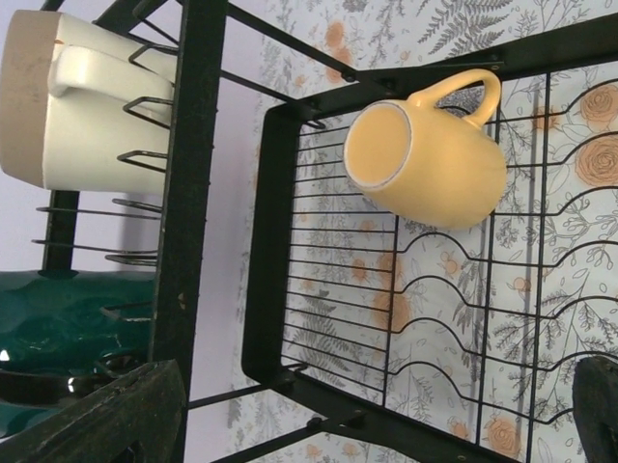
Which side of the frame should the arm head for if it wants to avoid the tan cup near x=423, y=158: right or left?
A) right
B) left
Answer:
B
With pixel columns counted from the left edge, is the tan cup's column minus the centre column positive or negative?
A) negative
B) positive
Answer:
B
